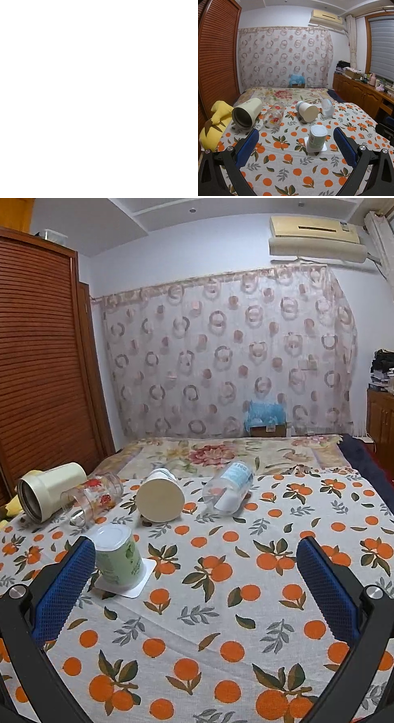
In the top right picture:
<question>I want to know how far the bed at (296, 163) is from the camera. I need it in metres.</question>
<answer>~0.2 meters.</answer>
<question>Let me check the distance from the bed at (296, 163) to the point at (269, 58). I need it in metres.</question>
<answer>~2.2 meters.</answer>
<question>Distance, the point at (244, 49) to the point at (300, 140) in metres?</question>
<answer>~2.3 meters.</answer>
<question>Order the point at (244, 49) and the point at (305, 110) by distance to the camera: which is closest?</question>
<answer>The point at (305, 110).</answer>
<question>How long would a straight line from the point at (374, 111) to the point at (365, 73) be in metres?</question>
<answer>~1.0 meters.</answer>
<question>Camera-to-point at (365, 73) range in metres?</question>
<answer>~1.6 meters.</answer>
